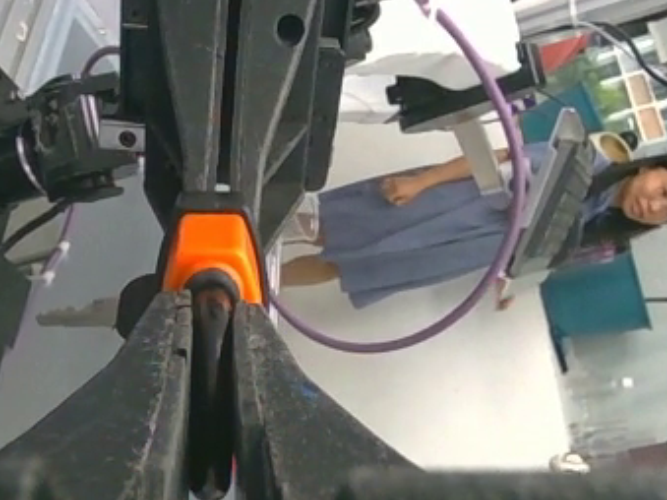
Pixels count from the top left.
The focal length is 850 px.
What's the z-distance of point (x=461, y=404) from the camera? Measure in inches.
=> 105.6 in
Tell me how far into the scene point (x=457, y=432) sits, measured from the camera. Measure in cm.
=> 264.6 cm
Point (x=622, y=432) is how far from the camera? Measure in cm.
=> 278.8 cm
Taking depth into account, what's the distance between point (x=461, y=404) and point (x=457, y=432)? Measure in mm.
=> 86 mm
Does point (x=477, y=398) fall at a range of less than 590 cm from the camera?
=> Yes
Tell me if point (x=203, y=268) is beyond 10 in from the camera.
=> No
